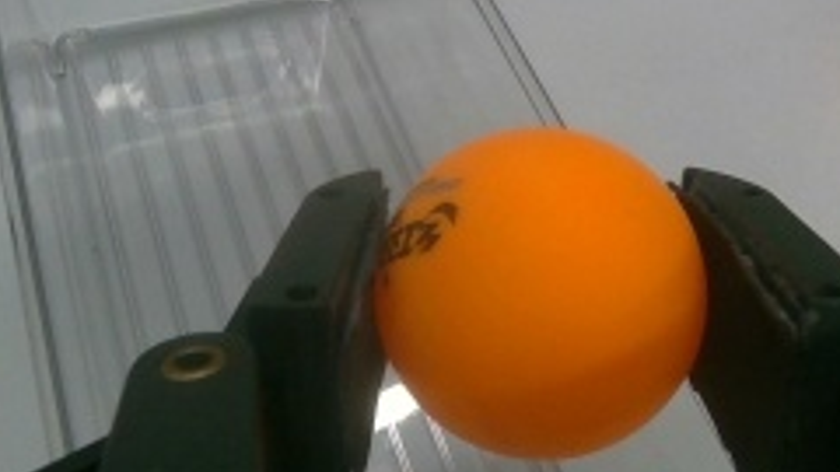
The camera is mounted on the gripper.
Question: I need the width of the orange ball located at [544, 267]. (in cm) Number only.
Answer: 3.3

Question: Estimate depth: the orange ball located at [544, 267]. (in cm) Number only.
Answer: 6.9

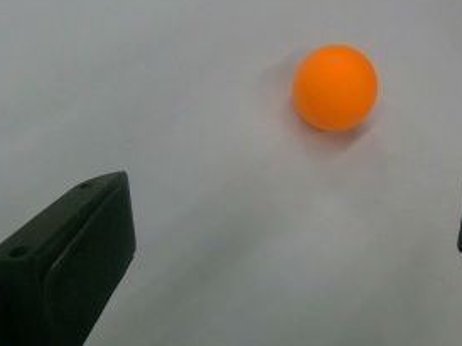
Question: Estimate depth: the orange ball. (in cm) Number only.
Answer: 15.9

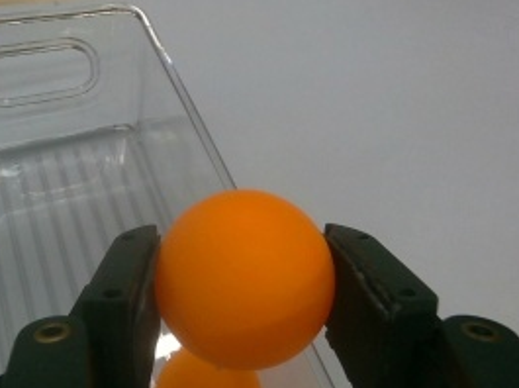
Question: Estimate depth: the orange ball located at [243, 281]. (in cm) Number only.
Answer: 7.8

